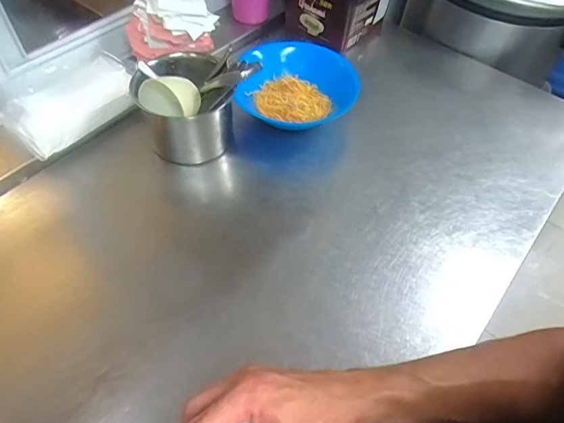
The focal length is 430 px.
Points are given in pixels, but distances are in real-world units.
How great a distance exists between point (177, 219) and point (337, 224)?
0.26 metres

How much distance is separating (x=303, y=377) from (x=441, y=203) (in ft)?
1.46

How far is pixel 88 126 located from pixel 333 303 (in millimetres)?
474

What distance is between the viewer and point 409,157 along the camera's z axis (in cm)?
74.9

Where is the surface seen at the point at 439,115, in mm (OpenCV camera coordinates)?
(315, -191, 862)

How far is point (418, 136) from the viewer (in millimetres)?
791

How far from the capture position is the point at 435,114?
0.87 meters

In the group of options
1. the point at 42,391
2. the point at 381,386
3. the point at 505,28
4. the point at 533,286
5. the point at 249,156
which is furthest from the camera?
the point at 533,286

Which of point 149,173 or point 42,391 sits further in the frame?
point 149,173

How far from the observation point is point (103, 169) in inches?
29.93

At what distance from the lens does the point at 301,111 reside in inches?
30.76

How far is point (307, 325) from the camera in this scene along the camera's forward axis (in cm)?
55.1

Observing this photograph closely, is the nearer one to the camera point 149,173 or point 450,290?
point 450,290

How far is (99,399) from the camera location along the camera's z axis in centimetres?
49.4

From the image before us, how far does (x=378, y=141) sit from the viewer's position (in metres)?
0.79

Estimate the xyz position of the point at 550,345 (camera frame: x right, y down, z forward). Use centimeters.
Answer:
(22.5, 11.3, 36.3)

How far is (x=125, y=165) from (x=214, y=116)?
20.1 centimetres

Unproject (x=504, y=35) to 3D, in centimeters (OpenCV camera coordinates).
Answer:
(46.8, -37.0, 90.9)

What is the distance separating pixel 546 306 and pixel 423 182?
1.36 metres

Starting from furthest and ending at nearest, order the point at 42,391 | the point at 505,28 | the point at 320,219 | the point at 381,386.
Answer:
1. the point at 505,28
2. the point at 320,219
3. the point at 42,391
4. the point at 381,386

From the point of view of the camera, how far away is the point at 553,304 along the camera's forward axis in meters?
1.71

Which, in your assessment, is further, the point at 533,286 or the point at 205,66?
the point at 533,286

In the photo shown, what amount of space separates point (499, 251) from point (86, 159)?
0.69 metres
